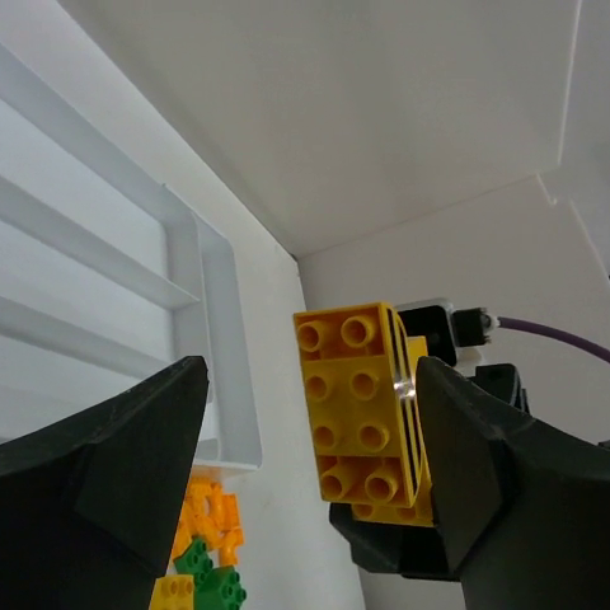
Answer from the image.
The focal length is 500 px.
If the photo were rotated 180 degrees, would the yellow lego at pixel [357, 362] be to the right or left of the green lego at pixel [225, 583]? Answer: Left
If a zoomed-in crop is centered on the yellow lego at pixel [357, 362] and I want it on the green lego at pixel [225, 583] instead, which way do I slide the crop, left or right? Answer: Left
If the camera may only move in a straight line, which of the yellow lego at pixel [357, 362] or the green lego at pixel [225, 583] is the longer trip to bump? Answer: The green lego
